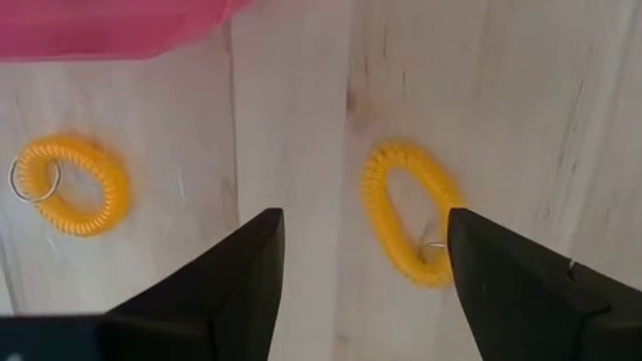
Give me the width of the orange spring keychain at pixel (58, 148), please. Round it. Use a full sentence.
Answer:
A gripper closing on the orange spring keychain at pixel (58, 148) needs an opening of about 5 centimetres.
